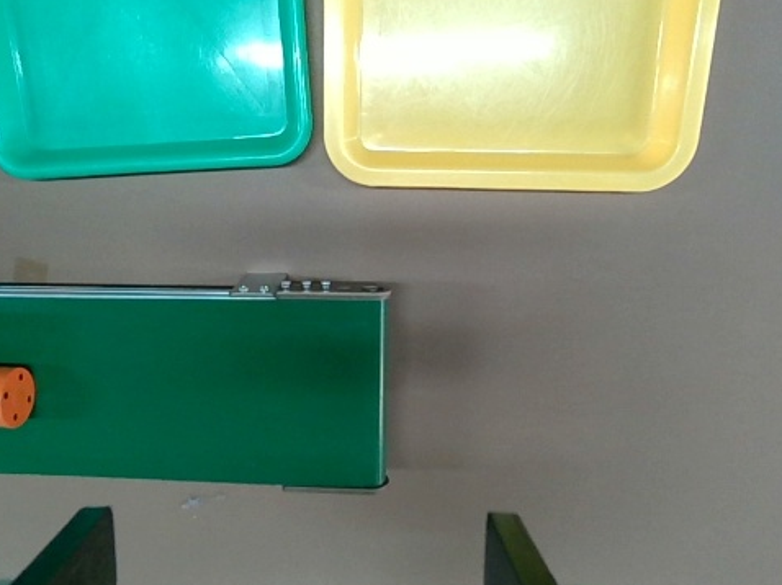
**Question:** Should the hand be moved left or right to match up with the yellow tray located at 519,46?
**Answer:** Right

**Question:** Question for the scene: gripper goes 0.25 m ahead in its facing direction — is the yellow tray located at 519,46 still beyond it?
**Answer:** Yep

